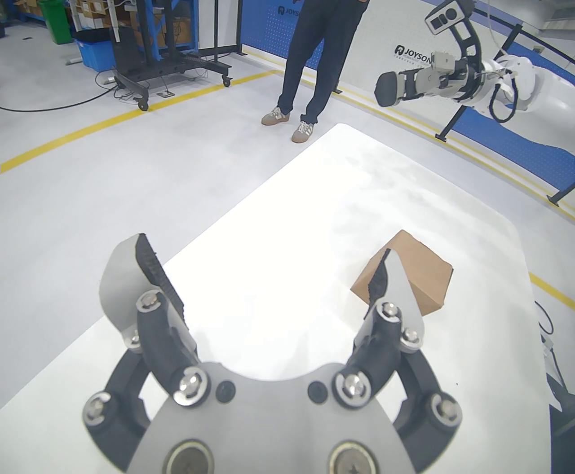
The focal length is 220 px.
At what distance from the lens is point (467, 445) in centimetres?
22.1

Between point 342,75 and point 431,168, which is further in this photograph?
point 342,75

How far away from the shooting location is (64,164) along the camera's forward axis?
1.170 m

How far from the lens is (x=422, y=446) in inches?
2.13

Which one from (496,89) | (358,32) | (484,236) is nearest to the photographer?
(496,89)

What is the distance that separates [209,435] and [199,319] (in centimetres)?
21.0

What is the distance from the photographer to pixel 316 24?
4.386ft

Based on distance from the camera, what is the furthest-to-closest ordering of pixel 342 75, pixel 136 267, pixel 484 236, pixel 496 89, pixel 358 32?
1. pixel 342 75
2. pixel 358 32
3. pixel 484 236
4. pixel 496 89
5. pixel 136 267

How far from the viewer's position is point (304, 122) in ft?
5.860

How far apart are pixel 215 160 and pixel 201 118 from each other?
575 millimetres

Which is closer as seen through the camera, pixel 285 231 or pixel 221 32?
pixel 285 231

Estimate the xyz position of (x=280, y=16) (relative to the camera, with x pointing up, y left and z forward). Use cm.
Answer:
(279.8, -7.2, 251.1)

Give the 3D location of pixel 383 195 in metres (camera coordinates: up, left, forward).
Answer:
(0.103, -0.248, 0.483)

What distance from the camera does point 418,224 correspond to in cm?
45.0

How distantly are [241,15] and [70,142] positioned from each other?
2954 mm

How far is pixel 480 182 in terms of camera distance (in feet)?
6.781

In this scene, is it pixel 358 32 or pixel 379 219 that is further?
pixel 358 32

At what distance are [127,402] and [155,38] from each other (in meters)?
2.822

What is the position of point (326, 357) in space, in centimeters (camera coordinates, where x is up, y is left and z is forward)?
(-13.8, -6.1, 25.0)

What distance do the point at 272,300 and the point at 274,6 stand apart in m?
3.695

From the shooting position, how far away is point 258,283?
0.288 metres

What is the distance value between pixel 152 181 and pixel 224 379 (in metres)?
1.396

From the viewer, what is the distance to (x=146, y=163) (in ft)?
4.260
